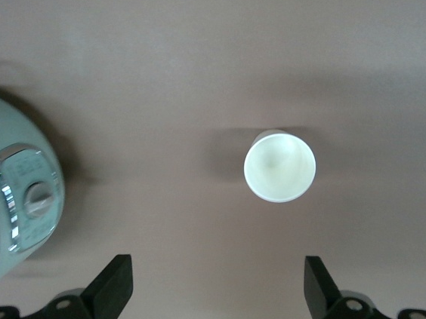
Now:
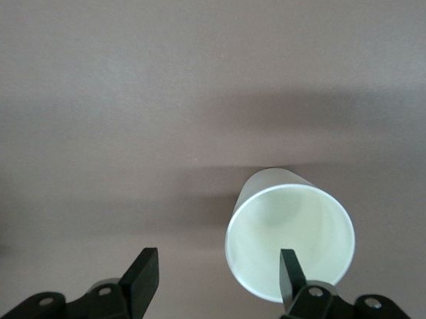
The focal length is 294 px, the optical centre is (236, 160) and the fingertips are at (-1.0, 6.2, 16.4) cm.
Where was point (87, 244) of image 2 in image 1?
[150, 180]
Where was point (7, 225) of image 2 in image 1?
[99, 164]
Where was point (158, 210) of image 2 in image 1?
[198, 156]
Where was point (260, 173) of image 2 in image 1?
[264, 133]
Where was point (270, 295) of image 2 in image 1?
[269, 197]
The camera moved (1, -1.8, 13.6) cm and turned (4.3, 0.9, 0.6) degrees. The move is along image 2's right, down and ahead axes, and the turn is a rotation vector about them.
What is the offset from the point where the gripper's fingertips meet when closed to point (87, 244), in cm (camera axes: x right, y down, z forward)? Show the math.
Match in image 1: (150, 180)
Lens distortion: small
Corrected for the turn = (150, 180) rotated by (-4.3, -0.9, -0.6) degrees = (145, 203)
Parallax in x = 145 − 87 = 58 px
Pixels from centre = 145 − 236 = -91 px
Depth = (focal length × move right − pixels from centre × move ahead) / parallax = (294 × 1 − (-91) × 13.6) / 58 = (294 − (-1237.6)) / 58 = 1531.6 / 58 = 26.4 cm
Right of the camera = (x − centre x) × depth / focal length = (87 − 236) × 26.4 / 294 = -13.4 cm
Down from the camera = (y − centre y) × depth / focal length = (244 − 160) × 26.4 / 294 = 7.5 cm
From the fingertips = (right, down, depth) − fingertips = (-13.4, 7.5, 26.4) − (-1.0, 6.2, 16.4) = (-12.4, 1.3, 10.0) cm
Between the fingers? no
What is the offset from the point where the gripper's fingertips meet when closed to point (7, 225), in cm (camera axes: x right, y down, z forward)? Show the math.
Match in image 1: (99, 164)
Lens distortion: small
Corrected for the turn = (99, 164) rotated by (-4.3, -0.9, -0.6) degrees = (93, 188)
Parallax in x = 93 − 7 = 86 px
Pixels from centre = 93 − 236 = -143 px
Depth = (focal length × move right − pixels from centre × move ahead) / parallax = (294 × 1 − (-143) × 13.6) / 86 = (294 − (-1944.8)) / 86 = 2238.8 / 86 = 26.0 cm
Right of the camera ≈ -20.6 cm
Down from the camera ≈ 5.8 cm
From the fingertips = (right, down, depth) − fingertips = (-20.6, 5.8, 26.0) − (-1.0, 6.2, 16.4) = (-19.6, -0.4, 9.6) cm
Between the fingers? no
